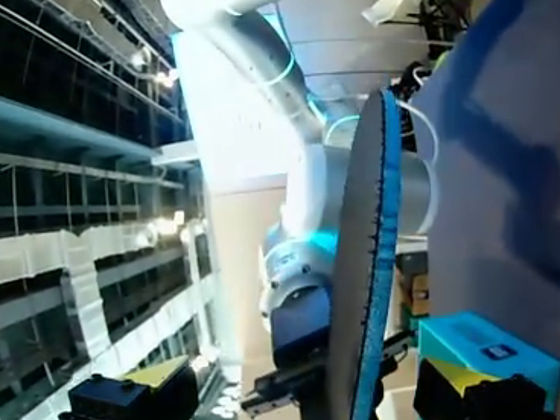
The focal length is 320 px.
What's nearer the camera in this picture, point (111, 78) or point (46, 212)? point (46, 212)
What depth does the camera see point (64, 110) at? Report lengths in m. 4.46
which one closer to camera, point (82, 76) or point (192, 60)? point (192, 60)
